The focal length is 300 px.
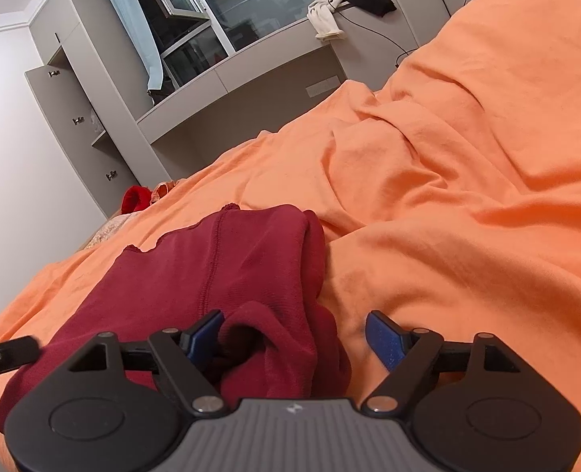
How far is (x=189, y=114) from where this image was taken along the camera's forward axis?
1.70 m

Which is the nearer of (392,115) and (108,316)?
(108,316)

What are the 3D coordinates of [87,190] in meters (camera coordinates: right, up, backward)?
(-1.486, 0.351, -1.798)

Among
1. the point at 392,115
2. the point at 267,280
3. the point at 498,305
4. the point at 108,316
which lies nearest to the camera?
the point at 498,305

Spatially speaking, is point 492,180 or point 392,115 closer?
point 492,180

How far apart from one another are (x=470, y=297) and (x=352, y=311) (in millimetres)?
60

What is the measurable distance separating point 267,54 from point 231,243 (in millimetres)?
1644

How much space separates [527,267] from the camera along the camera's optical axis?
0.298ft

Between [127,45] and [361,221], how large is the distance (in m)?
2.54

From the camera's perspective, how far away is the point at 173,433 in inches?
1.91

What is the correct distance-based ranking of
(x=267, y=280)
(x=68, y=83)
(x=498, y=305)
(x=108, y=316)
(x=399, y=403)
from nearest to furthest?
(x=399, y=403) < (x=498, y=305) < (x=267, y=280) < (x=108, y=316) < (x=68, y=83)

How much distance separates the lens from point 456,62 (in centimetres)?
26.1

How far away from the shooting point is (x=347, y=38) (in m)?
1.35

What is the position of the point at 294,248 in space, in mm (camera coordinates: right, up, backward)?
(2, -6, -143)

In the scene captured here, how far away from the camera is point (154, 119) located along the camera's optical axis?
1.72m

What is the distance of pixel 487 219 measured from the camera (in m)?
0.15

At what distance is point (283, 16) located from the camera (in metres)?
1.96

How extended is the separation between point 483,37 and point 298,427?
15.76 inches

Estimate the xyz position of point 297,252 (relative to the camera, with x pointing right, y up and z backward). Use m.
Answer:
(0.003, -0.008, -0.140)

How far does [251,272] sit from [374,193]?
137 millimetres

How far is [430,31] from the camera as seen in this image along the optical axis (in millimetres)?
1231

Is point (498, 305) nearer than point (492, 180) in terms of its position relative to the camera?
Yes

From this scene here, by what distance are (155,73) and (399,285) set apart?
7.513 feet
